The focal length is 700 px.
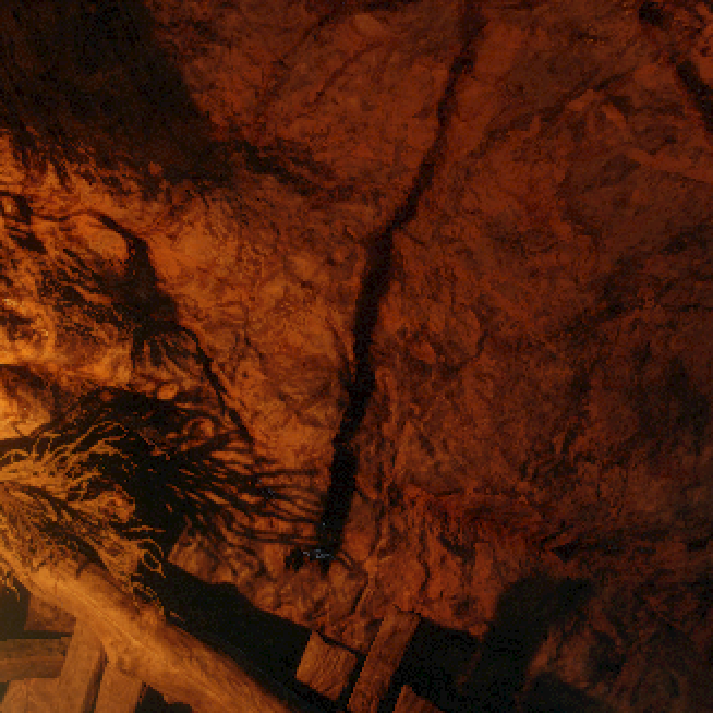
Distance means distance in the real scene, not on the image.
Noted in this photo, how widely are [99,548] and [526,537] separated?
2.26m

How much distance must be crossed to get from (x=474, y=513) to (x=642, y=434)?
93cm

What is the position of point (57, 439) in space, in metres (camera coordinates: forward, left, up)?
(3.62, 1.64, -0.45)

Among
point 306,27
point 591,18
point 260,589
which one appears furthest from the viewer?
point 260,589

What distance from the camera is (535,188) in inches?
142

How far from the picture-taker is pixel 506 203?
3628mm

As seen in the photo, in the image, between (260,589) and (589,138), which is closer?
(589,138)

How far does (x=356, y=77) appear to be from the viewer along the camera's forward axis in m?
3.58

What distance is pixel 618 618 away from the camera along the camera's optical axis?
4006mm

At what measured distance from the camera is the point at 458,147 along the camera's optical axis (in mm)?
3603

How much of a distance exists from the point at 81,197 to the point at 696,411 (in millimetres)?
3203

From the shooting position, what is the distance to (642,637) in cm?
398

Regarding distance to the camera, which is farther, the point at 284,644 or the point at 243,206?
the point at 284,644

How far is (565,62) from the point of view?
3.39 meters

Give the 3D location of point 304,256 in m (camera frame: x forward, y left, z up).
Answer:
(3.64, 0.30, 0.53)

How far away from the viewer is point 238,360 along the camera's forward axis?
380 centimetres

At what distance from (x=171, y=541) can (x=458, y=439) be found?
5.85 ft

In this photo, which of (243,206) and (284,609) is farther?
(284,609)

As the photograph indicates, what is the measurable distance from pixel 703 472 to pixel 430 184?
1914mm

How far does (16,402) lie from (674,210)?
11.1 ft

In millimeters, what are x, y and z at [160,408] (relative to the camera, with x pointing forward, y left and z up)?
(3749, 1102, -283)

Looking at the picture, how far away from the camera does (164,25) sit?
3.56 m

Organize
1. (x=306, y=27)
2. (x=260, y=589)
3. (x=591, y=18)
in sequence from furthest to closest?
(x=260, y=589)
(x=306, y=27)
(x=591, y=18)
